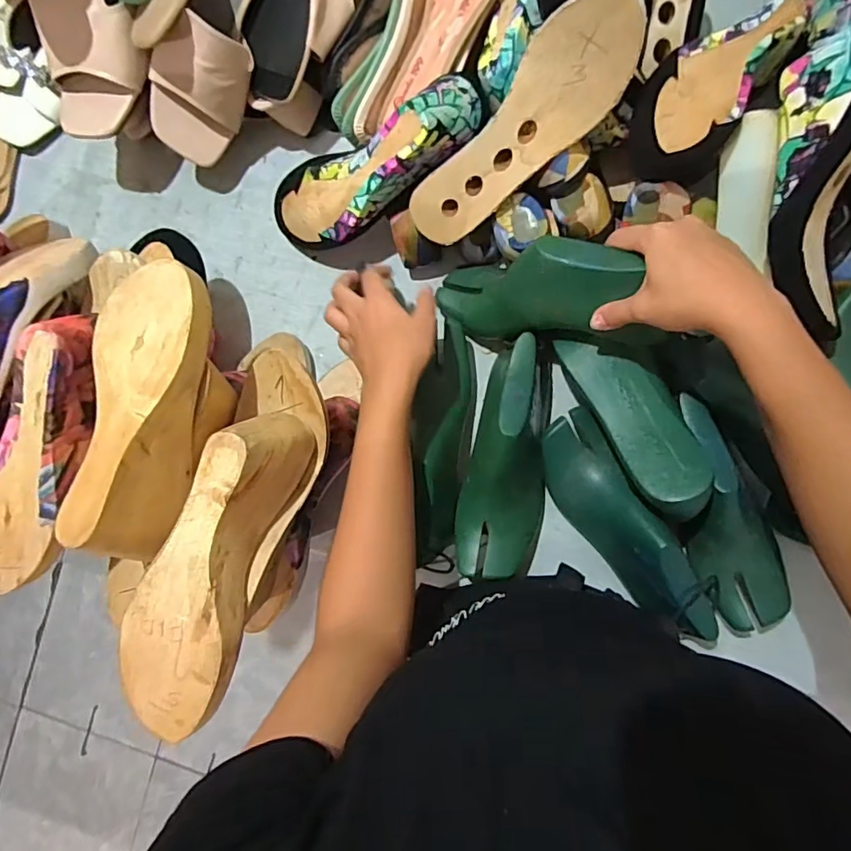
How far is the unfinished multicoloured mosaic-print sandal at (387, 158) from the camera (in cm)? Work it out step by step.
Endpoints: (282, 231), (483, 104)
Real span: about 22.4 cm
Apparent span = sqrt((483 - 282)^2 + (231 - 104)^2) = 238 px
Focal length: about 540 px
Depth = focal length * real span / apparent span = 540 * 22.4 / 238 = 50.8 cm
